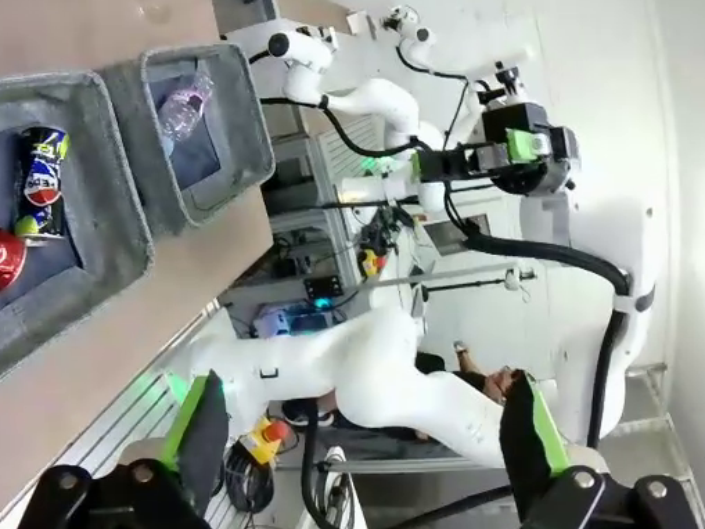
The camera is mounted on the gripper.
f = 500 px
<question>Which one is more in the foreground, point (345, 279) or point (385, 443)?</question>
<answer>Point (345, 279).</answer>
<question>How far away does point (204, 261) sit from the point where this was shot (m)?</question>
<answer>0.73 m.</answer>
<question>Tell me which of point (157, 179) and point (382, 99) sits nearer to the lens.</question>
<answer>Point (157, 179).</answer>
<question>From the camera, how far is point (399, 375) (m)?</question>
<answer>0.73 m.</answer>
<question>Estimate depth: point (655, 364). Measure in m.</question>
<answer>3.66 m.</answer>
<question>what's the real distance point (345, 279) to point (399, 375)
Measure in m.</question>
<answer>1.28 m.</answer>
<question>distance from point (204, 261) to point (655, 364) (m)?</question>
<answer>4.13 m.</answer>
